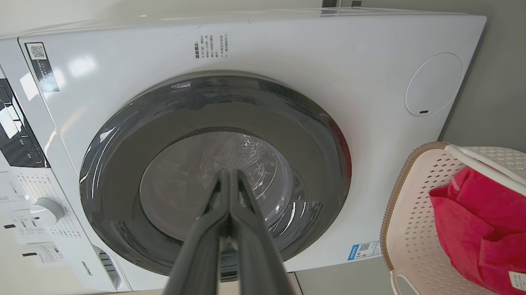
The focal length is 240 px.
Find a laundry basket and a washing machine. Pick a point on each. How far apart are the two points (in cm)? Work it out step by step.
Laundry basket: pixel (417, 260), depth ≈ 49.1 cm
Washing machine: pixel (296, 95), depth ≈ 37.5 cm
Offset across the image ≈ 42.6 cm
Depth offset = 49.1 - 37.5 = 11.6 cm
Total distance = sqrt(offset across the image^2 + depth offset^2) = sqrt(42.6^2 + 11.6^2) = 44.2 cm
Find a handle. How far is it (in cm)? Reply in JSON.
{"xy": [472, 159], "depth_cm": 30.3}
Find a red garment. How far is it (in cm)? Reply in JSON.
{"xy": [488, 219], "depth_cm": 36.6}
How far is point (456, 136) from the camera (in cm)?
48.4
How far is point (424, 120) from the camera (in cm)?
47.5
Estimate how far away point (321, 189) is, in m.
0.482
